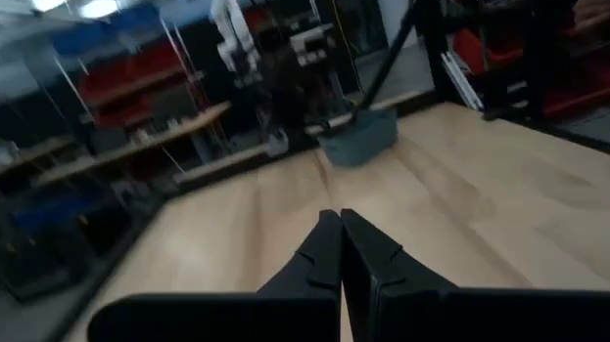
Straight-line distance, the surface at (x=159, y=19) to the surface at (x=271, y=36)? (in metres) Roughly 3.424m.
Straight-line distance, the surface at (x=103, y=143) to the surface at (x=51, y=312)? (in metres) Roughly 1.336m.
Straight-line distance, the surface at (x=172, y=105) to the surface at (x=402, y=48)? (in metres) Roughly 2.921m.
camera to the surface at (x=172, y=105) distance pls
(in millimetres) About 3153mm from the camera.
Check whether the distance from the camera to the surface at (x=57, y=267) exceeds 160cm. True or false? true
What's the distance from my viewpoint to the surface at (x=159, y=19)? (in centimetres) Maybe 332.7cm.
